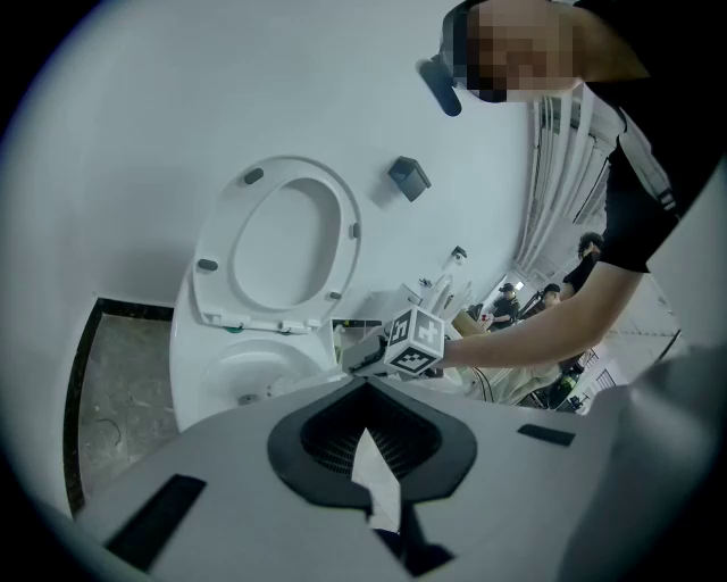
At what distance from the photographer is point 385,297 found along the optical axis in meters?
1.423

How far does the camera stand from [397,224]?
37.72 inches

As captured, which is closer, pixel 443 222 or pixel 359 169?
pixel 359 169

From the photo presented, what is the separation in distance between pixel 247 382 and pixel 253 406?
19.30 inches

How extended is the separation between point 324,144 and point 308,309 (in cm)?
57.1

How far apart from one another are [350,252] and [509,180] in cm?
216.9

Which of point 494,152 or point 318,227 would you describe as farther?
point 494,152

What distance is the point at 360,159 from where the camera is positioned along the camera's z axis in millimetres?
599

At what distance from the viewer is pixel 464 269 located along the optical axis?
83.28 inches

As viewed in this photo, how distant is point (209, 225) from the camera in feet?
0.779

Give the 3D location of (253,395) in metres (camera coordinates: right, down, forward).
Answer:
(-0.354, 0.340, 0.442)

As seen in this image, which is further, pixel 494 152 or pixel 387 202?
pixel 494 152

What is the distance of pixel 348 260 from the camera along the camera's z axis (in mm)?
463

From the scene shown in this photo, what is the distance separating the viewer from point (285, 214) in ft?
1.122

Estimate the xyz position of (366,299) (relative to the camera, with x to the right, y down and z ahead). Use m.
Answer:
(0.014, 0.079, 1.290)

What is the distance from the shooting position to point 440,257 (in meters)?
1.518

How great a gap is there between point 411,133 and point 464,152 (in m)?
0.504
